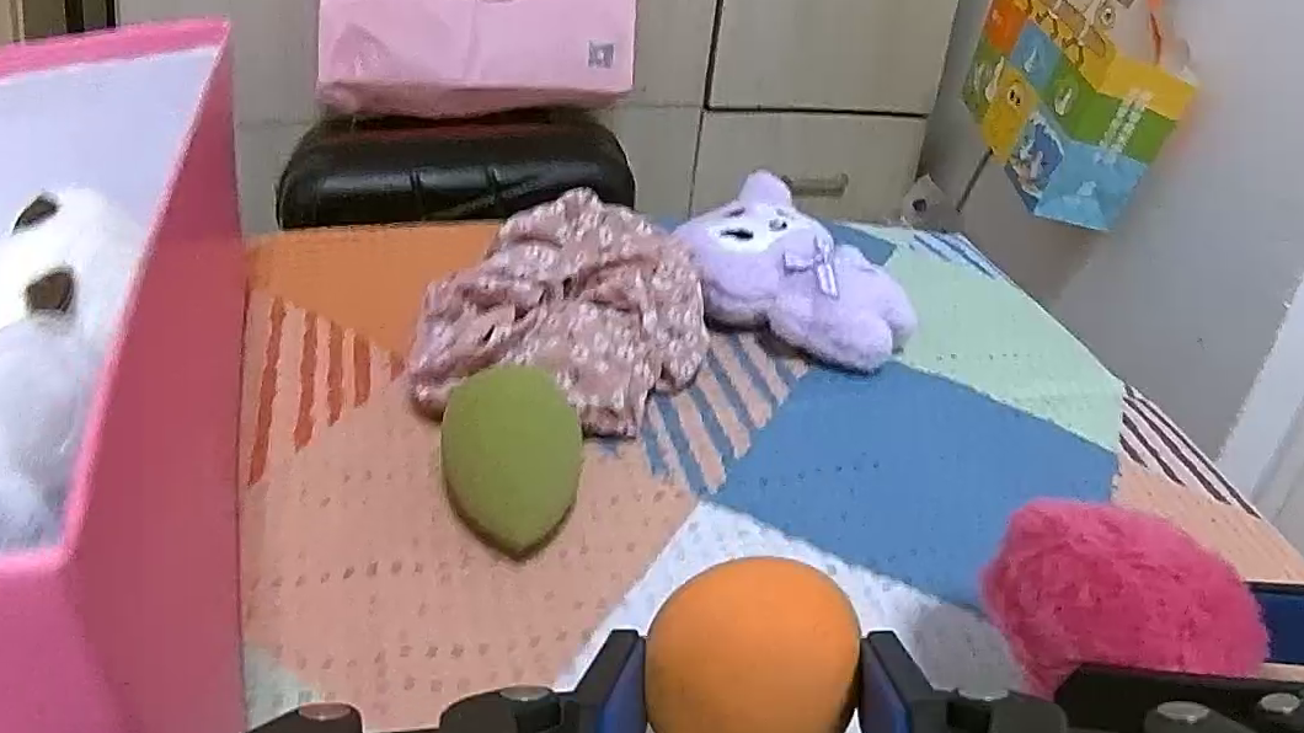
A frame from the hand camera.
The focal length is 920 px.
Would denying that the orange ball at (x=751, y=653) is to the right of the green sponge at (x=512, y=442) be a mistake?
yes
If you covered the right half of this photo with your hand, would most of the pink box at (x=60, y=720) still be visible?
yes
